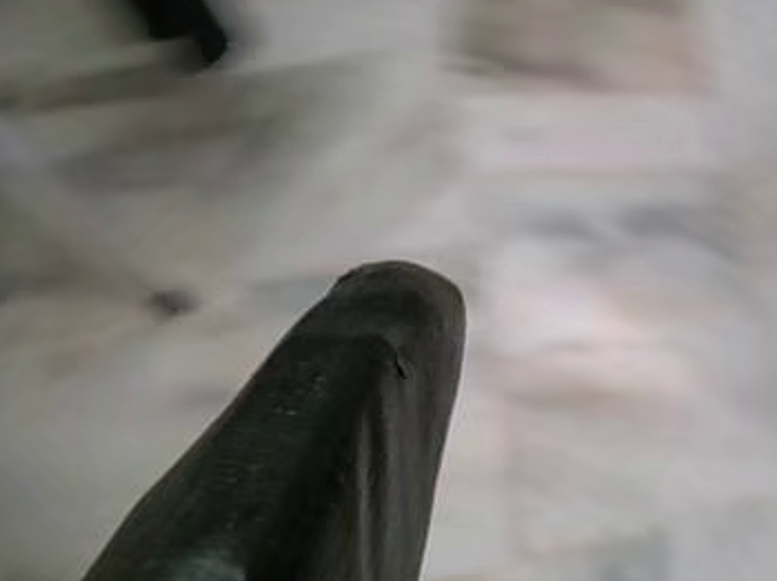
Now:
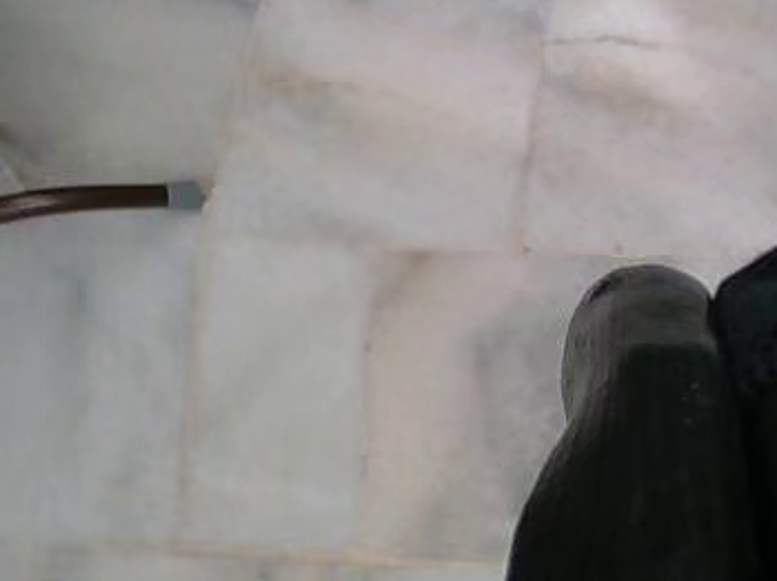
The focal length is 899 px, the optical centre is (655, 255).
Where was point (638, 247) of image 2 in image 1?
[628, 526]
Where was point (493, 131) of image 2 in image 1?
[476, 456]
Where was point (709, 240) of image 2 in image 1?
[686, 501]
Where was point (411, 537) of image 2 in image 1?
out of view
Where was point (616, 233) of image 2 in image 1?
[605, 518]
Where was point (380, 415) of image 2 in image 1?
out of view
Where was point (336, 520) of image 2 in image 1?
out of view
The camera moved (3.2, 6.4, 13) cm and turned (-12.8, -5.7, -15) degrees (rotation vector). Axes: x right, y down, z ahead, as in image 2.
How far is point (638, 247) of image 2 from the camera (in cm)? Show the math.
Same point in image 1: (628, 526)
Lens distortion: small
Without the rotation = (628, 526) rotated by (12.8, 5.7, 15) degrees = (675, 315)
Parallax in y = 315 − 247 = 68 px
Pixels from centre = 315 − 255 = 60 px
Depth = (focal length × move down − pixels from centre × move ahead) / parallax = (899 × 6.4 − 60 × 13) / 68 = (5753.6 − 780) / 68 = 4973.6 / 68 = 73.1 cm
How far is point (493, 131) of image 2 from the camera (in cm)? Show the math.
Same point in image 1: (476, 456)
Lens distortion: small
Without the rotation = (476, 456) rotated by (12.8, 5.7, 15) degrees = (551, 213)
Parallax in y = 213 − 131 = 82 px
Pixels from centre = 213 − 255 = -42 px
Depth = (focal length × move down − pixels from centre × move ahead) / parallax = (899 × 6.4 − (-42) × 13) / 82 = (5753.6 − (-546)) / 82 = 6299.6 / 82 = 76.8 cm
